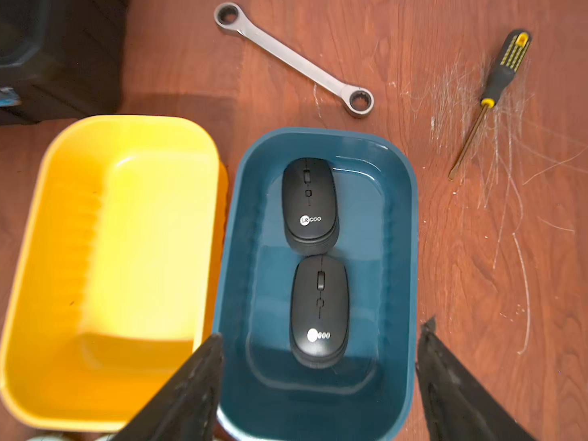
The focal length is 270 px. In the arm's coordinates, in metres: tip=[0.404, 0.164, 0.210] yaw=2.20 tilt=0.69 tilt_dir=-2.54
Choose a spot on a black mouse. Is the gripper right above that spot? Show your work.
Black mouse: at (320, 284)
Spot straight below the gripper: (325, 298)
Offset right in the picture ≈ -0.004 m
Offset up in the picture ≈ 0.012 m
Picture right, in the arm's axes = (cos(yaw), sin(yaw)) = (cos(2.20), sin(2.20)) = (-0.589, 0.808)
Picture up, in the arm's axes = (-sin(yaw), cos(yaw)) = (-0.808, -0.589)
Move = offset right × picture right + offset up × picture up = -0.004 × (-0.589, 0.808) + 0.012 × (-0.808, -0.589) = (-0.007, -0.010) m
New position = tip + move = (0.404, 0.164) + (-0.007, -0.010) = (0.397, 0.154) m
Length of the move = √((-0.007)² + (-0.010)²) = 0.012 m
Lined up (within 0.02 m)? 0.012 < 0.02, so yes
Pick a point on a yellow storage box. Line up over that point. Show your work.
Yellow storage box: at (109, 317)
Spot straight below the gripper: (325, 298)
Offset right in the picture ≈ -0.223 m
Offset up in the picture ≈ -0.023 m
Picture right, in the arm's axes = (cos(yaw), sin(yaw)) = (cos(2.20), sin(2.20)) = (-0.589, 0.808)
Picture up, in the arm's axes = (-sin(yaw), cos(yaw)) = (-0.808, -0.589)
Move = offset right × picture right + offset up × picture up = -0.223 × (-0.589, 0.808) + (-0.023) × (-0.808, -0.589) = (0.150, -0.167) m
New position = tip + move = (0.404, 0.164) + (0.150, -0.167) = (0.554, -0.003) m
Length of the move = √(0.150² + (-0.167)²) = 0.224 m
Lined up already (within 0.02 m)? 0.224 ≥ 0.02, so no
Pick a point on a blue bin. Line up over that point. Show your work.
Blue bin: at (283, 399)
Spot straight below the gripper: (325, 298)
Offset right in the picture ≈ -0.039 m
Offset up in the picture ≈ -0.091 m
Picture right, in the arm's axes = (cos(yaw), sin(yaw)) = (cos(2.20), sin(2.20)) = (-0.589, 0.808)
Picture up, in the arm's axes = (-sin(yaw), cos(yaw)) = (-0.808, -0.589)
Move = offset right × picture right + offset up × picture up = -0.039 × (-0.589, 0.808) + (-0.091) × (-0.808, -0.589) = (0.096, 0.022) m
New position = tip + move = (0.404, 0.164) + (0.096, 0.022) = (0.500, 0.186) m
Length of the move = √(0.096² + 0.022²) = 0.098 m
Lined up already (within 0.02 m)? 0.098 ≥ 0.02, so no
